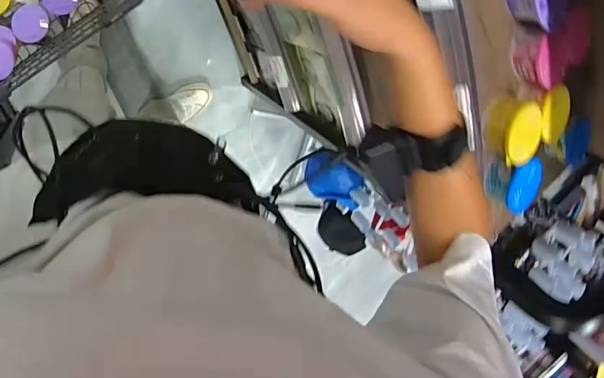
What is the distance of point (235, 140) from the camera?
1.554 meters

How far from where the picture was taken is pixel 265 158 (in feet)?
5.198

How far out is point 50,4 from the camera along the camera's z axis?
0.687m

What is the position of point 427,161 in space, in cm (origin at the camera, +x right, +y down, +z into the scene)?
(10.7, -1.9, 36.8)

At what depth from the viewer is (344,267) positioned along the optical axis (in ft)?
6.722

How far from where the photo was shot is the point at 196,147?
0.468 meters

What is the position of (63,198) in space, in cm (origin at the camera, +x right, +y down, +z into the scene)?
(-21.6, 1.4, 37.1)

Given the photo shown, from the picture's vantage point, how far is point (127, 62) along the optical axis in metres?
1.261

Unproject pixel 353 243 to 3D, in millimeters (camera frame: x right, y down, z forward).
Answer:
(147, 150, 1226)

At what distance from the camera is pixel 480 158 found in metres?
0.524

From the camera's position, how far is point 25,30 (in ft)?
2.263

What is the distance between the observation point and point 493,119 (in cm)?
50.3
